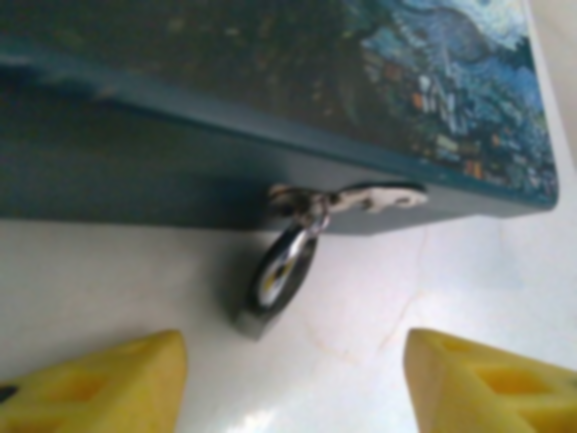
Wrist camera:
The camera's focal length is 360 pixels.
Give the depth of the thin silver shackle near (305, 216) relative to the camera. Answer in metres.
0.083
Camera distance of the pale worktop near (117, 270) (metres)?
0.096
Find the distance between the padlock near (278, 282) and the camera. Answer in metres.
0.083
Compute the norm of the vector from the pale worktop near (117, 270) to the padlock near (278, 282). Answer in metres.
0.046
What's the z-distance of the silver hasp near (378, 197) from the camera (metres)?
0.070
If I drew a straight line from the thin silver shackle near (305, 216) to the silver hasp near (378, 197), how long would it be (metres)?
0.019
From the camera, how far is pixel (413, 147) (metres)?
0.061
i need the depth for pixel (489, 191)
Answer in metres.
0.081
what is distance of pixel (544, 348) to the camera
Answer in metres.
0.284
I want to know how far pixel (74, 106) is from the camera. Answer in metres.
0.032
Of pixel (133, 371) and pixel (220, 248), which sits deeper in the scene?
pixel (220, 248)
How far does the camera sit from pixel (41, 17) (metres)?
0.028
